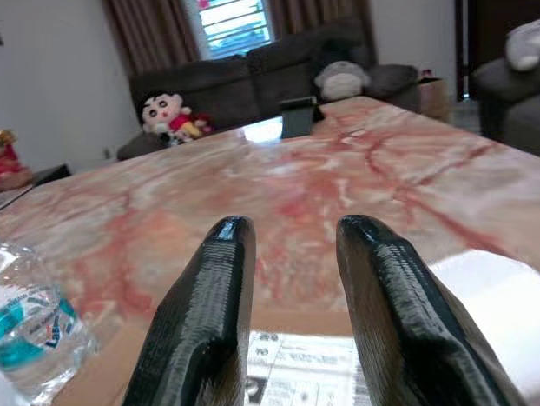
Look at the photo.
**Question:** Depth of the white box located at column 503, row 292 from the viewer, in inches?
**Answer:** 7.7 in

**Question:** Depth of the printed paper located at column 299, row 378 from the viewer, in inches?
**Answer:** 7.9 in

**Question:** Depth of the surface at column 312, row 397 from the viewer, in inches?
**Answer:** 7.4 in

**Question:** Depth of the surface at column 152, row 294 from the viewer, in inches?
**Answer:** 13.2 in

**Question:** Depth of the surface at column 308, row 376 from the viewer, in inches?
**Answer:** 7.9 in

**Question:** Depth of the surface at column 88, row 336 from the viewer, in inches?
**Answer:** 10.6 in

